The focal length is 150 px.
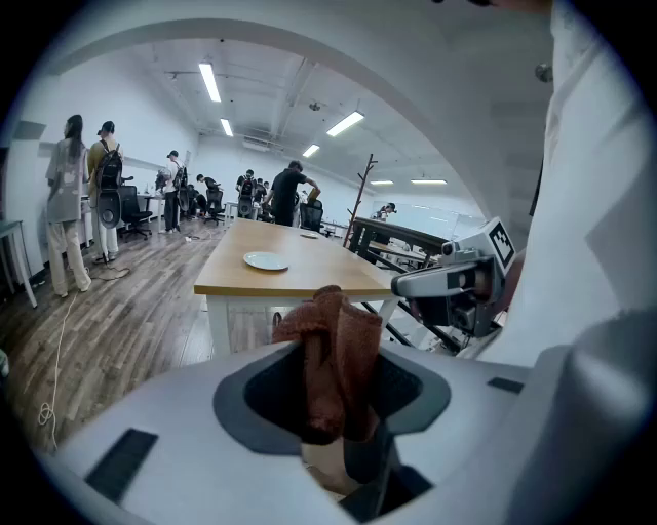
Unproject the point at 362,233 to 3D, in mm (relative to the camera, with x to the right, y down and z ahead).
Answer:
(256, -219, 1138)

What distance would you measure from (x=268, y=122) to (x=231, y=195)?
2367mm

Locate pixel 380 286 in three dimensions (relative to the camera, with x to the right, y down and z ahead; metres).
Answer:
(0.182, 0.086, 0.527)

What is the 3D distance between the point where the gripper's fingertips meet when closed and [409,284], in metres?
0.098

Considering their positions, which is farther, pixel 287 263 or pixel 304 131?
pixel 304 131

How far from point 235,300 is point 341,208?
531.1 centimetres

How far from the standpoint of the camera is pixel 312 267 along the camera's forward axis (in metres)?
0.540

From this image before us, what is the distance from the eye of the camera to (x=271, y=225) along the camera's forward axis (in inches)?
47.47

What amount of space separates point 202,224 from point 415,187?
20.383 feet

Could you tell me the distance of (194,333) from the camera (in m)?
0.839

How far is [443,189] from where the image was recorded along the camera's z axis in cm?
361.0

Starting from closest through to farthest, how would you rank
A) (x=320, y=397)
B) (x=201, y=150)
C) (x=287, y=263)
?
(x=320, y=397), (x=287, y=263), (x=201, y=150)

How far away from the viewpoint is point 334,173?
4.971 m

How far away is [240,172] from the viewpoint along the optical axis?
4079 mm

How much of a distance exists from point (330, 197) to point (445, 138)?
14.401ft

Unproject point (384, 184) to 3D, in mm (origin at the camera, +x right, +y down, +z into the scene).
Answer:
(1950, -2751, 4925)

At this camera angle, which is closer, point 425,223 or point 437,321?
point 437,321

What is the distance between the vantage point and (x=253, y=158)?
4124 millimetres

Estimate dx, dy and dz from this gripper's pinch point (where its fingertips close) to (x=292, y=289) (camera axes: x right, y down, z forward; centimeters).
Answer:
(-9.7, 1.4, 26.0)

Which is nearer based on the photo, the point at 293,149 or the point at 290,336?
the point at 290,336

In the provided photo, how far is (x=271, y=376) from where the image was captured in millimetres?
72

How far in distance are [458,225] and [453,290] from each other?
14.984 ft

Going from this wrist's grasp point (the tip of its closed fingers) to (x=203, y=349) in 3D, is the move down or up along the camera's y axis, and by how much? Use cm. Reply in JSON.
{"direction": "down", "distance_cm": 52.2}

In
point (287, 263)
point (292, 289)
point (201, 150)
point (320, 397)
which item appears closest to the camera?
point (320, 397)

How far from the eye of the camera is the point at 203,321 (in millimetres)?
968

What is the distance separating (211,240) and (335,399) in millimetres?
3169

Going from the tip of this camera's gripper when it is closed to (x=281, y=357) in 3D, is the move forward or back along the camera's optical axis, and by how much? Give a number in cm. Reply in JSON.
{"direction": "back", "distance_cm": 2.9}
